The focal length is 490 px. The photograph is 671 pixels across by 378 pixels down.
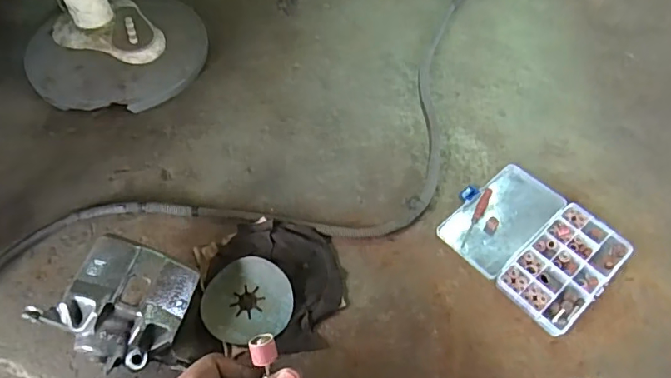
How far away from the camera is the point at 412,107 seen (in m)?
0.80

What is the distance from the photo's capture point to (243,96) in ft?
2.62

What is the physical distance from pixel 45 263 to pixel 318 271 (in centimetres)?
34.9

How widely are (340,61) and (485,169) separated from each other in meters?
0.31

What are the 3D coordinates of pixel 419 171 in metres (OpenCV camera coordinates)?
(0.124, -0.027, 0.728)

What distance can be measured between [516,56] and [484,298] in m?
0.48

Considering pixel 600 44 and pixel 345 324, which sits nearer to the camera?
pixel 345 324

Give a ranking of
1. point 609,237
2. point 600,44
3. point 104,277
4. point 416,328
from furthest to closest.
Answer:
point 600,44 > point 609,237 > point 416,328 > point 104,277

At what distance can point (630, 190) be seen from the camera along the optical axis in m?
0.72

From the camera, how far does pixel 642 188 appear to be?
2.378ft

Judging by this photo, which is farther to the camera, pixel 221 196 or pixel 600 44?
pixel 600 44

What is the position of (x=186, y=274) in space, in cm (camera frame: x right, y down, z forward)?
(-17.4, 10.0, 57.1)

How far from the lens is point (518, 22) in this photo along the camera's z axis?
3.062 feet

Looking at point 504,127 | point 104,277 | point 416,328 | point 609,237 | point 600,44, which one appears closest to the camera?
point 104,277

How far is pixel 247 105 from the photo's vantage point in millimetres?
790

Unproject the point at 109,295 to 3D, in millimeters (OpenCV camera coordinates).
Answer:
(-240, 113, 520)

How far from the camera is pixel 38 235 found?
0.64 metres

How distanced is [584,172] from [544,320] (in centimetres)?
27.2

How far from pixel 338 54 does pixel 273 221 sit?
362 millimetres

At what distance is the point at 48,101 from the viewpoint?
77.1 cm

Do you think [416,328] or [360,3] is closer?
[416,328]

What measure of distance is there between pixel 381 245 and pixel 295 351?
180 mm

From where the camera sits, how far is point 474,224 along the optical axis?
674 mm
